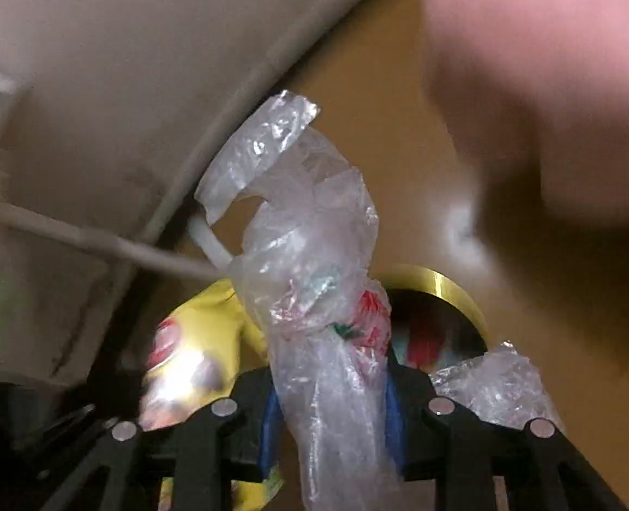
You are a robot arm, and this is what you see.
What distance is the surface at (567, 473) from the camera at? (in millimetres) roughly 42 millimetres
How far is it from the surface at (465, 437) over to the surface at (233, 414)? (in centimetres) roughly 5 centimetres
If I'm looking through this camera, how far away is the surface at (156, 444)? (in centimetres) roughly 6 centimetres
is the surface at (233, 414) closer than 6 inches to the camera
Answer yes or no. yes
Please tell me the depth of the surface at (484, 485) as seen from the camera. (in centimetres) roughly 4 centimetres
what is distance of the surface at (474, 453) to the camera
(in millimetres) roughly 53 millimetres
